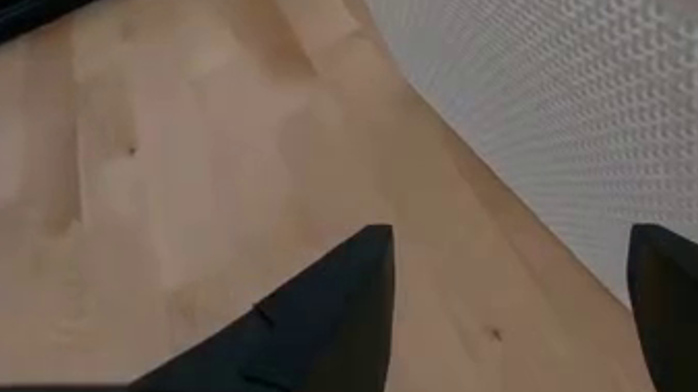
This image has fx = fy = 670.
Checking: how far is the spot at pixel x=172, y=201 from my camera right now? Tell me briefly.
=> About 45 cm from the camera.
what depth is the spot at pixel x=286, y=34 at
Answer in a sentence.
=> The spot at pixel x=286, y=34 sits about 53 cm away.
Of the two, the spot at pixel x=583, y=302 and the spot at pixel x=226, y=238, which one is farther back? Answer in a sentence.
=> I'd go with the spot at pixel x=226, y=238.
